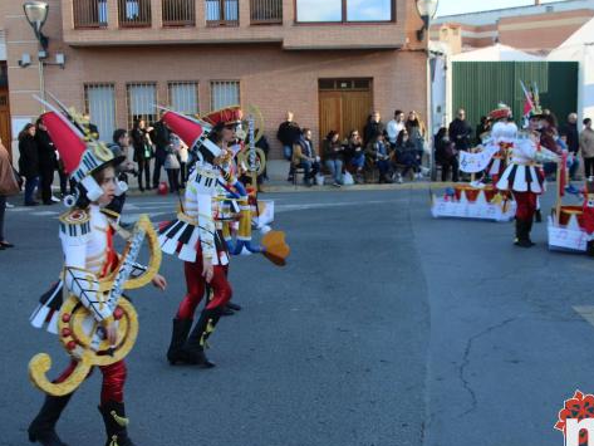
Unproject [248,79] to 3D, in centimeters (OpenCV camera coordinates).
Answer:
(-137, -400, 2251)

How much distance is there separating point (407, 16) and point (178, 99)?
6778mm

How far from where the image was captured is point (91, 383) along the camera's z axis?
5.63 m

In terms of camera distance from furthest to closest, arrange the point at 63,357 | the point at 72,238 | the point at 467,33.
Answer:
the point at 467,33
the point at 63,357
the point at 72,238

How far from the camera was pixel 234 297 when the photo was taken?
8.18 m

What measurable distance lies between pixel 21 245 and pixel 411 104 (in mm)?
13849

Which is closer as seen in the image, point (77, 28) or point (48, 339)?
point (48, 339)

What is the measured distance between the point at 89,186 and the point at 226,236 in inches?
134

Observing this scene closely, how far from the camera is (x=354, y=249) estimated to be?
427 inches

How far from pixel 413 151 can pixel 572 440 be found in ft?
55.9

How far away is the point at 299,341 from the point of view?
6.59 meters

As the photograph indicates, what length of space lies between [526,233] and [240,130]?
438 centimetres

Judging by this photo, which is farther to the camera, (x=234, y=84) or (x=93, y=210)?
(x=234, y=84)

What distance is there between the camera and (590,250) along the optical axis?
1006cm

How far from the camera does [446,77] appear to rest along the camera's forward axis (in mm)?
24475

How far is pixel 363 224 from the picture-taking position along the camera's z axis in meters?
13.3

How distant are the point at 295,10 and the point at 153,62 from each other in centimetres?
417

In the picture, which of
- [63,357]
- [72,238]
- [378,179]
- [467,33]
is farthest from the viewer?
[467,33]

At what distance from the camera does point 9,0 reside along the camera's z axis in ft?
72.4

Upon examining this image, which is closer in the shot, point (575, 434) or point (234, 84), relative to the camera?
point (575, 434)

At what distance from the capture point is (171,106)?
22462 mm

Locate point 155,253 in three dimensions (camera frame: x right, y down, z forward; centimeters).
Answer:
(-80, 17, 453)

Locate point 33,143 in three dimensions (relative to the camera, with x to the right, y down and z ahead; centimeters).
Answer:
(-525, -157, 1591)
